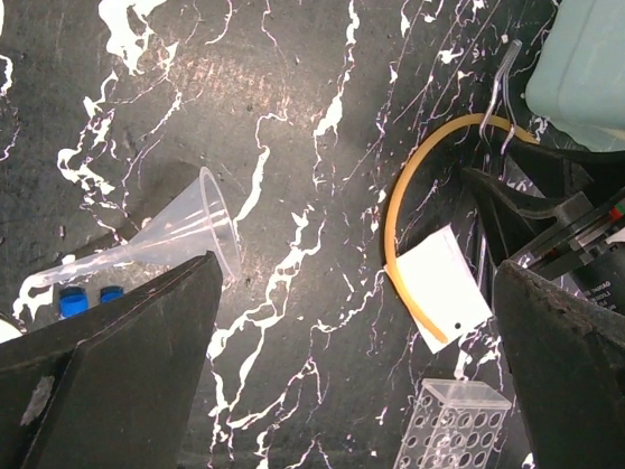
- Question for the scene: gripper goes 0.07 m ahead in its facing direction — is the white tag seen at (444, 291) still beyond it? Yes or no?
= yes
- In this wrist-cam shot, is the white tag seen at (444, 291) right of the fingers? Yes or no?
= yes
